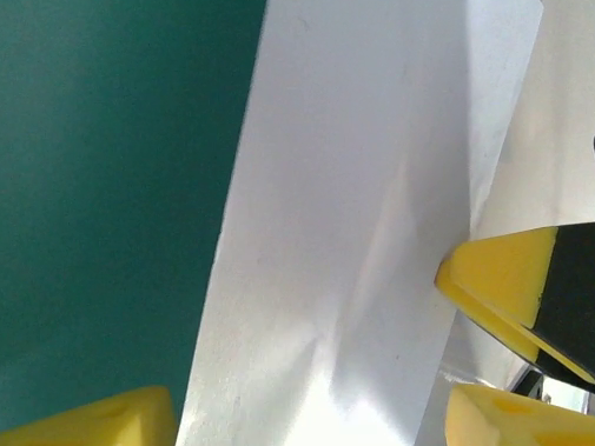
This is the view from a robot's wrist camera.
| measured depth of point 121,293 | 117 mm. |
| depth at the folder at 66,166 | 102 mm. |
| depth of point 196,64 | 118 mm. |
| depth to point 559,201 | 343 mm. |
| far object point 136,423 vs point 480,157 | Point 480,157. |
| distance from camera to point 554,40 | 272 mm. |
